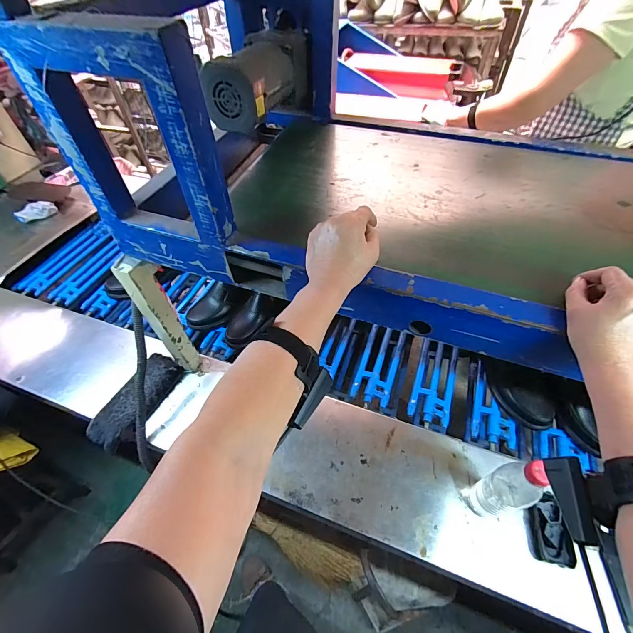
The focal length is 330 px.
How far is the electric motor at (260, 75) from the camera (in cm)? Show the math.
Edge pixels: (200, 81), (308, 81)
Actual size ≈ 20.0 cm
Size in pixels = 308 - 200 = 108 px
Depth = focal length × actual size / size in pixels = 330 × 20.0 / 108 = 61.1 cm
